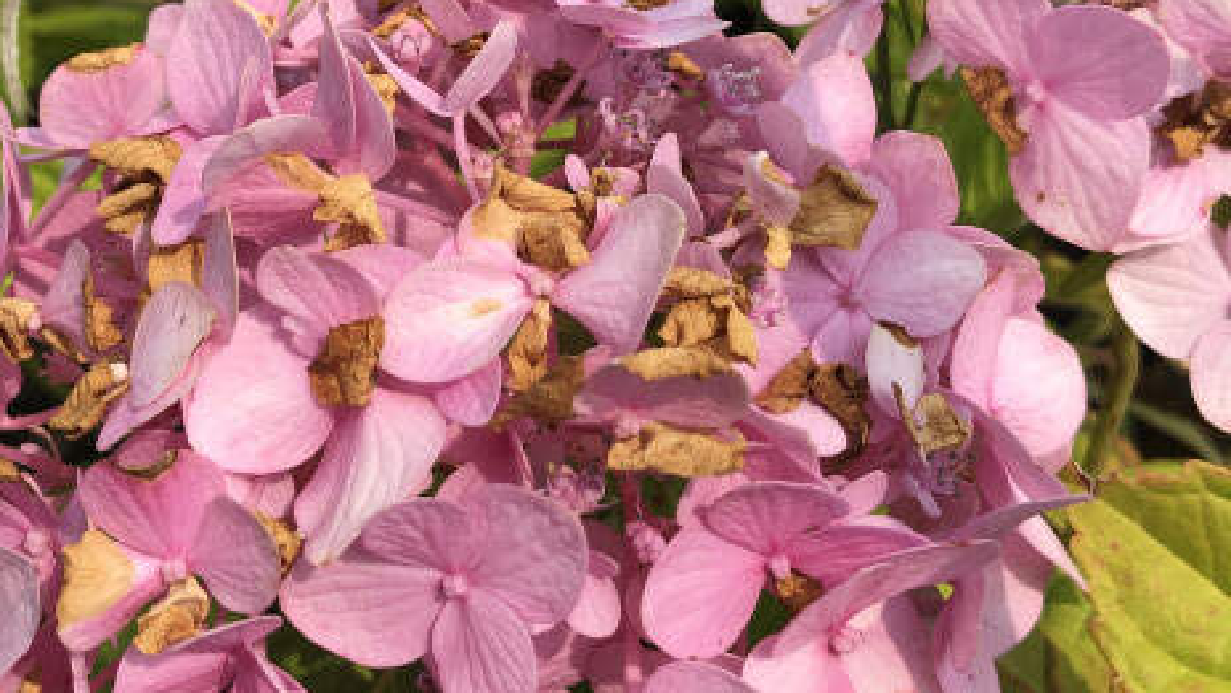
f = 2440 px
For the log: distance between the pink flower cluster located at x=447, y=428 and the dry brown leaf fragment located at x=677, y=452? Answer in a sentence.
=> Between the pink flower cluster located at x=447, y=428 and the dry brown leaf fragment located at x=677, y=452, the distance is 0.027 metres.
What's the distance to the point at x=248, y=476 from the camera position? Answer in a sentence.
=> In this image, the depth of the point at x=248, y=476 is roughly 0.294 metres.
How far do you reckon the point at x=248, y=476 is from the point at x=335, y=375? Answer in a sentence.
=> The distance from the point at x=248, y=476 to the point at x=335, y=375 is 0.018 metres.
Depth of the pink flower cluster located at x=447, y=428 from the viewer? Answer in a sentence.
=> The photo places the pink flower cluster located at x=447, y=428 at a depth of 0.288 metres.
What's the camera's distance to the dry brown leaf fragment located at x=677, y=452? Answer in a sentence.
=> Seen from the camera, the dry brown leaf fragment located at x=677, y=452 lies at a depth of 0.283 metres.
Guess how far the point at x=335, y=375 is from the lens. Answer in a sentence.
=> The point at x=335, y=375 sits 0.287 metres from the camera.
Camera distance of the point at x=468, y=150? Answer in a sentence.
=> The camera's distance to the point at x=468, y=150 comes out to 0.312 metres.
